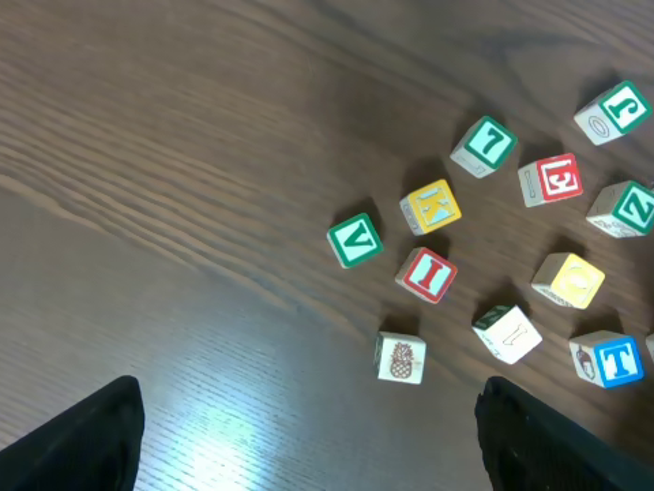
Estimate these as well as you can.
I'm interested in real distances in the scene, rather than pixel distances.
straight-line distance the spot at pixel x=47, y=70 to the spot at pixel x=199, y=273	205mm.
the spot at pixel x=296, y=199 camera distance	344mm.
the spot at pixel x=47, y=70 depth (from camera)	341mm.
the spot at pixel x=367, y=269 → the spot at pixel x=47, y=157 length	267mm.
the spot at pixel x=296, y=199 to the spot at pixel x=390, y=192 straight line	73mm.
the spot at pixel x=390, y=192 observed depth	347mm.
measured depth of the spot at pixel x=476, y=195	350mm.
